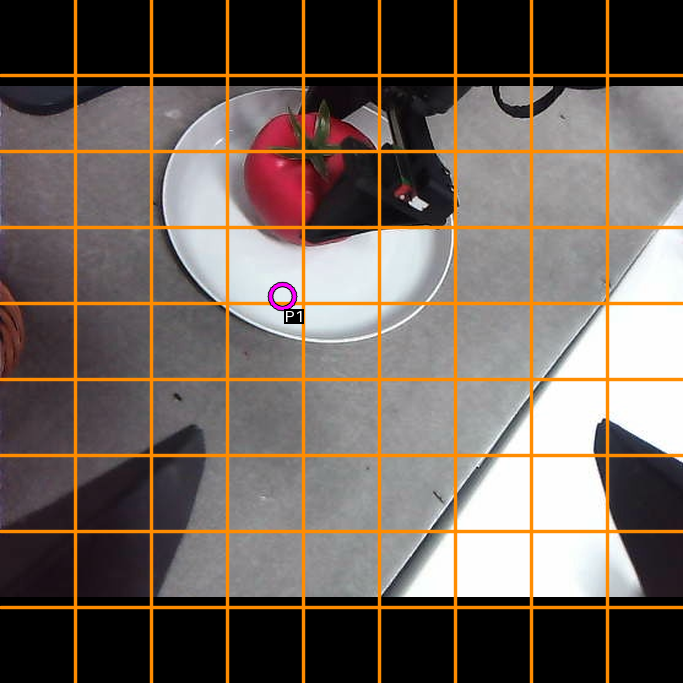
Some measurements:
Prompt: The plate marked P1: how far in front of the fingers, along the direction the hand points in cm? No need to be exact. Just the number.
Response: 22

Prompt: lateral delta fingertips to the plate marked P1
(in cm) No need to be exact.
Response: left by 7

